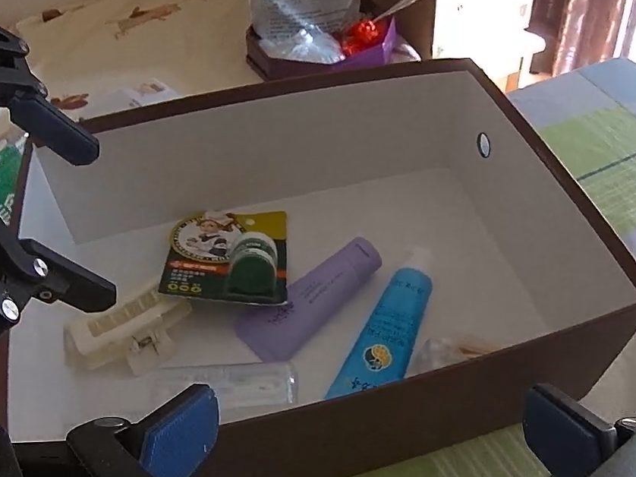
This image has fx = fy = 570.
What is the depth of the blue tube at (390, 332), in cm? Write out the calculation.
Actual size ≈ 3.5 cm
Opposite edges: (368, 320), (413, 345)
Size in the image = √((413 - 368)² + (345 - 320)²) = 51 px
Distance from the camera = focal length · actual size / size in the image = 570 · 3.5 / 51 = 39.1 cm
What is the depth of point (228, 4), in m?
1.351
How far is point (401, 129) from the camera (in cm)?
46.0
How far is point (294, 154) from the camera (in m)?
0.445
